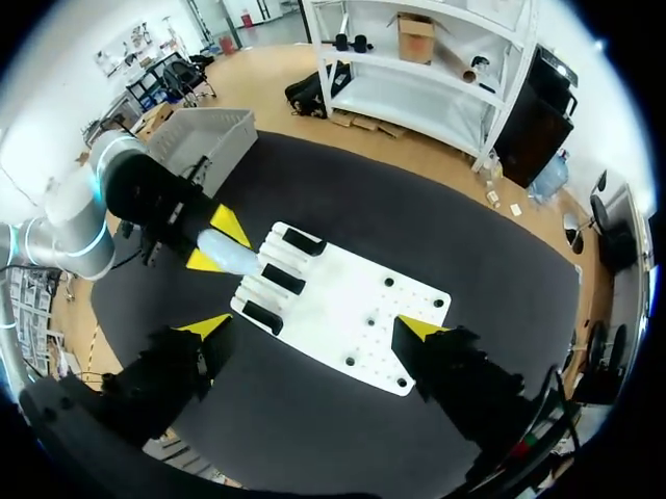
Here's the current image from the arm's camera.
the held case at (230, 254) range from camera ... 16.0 centimetres
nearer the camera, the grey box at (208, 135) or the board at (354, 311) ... the board
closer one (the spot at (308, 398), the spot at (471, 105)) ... the spot at (308, 398)
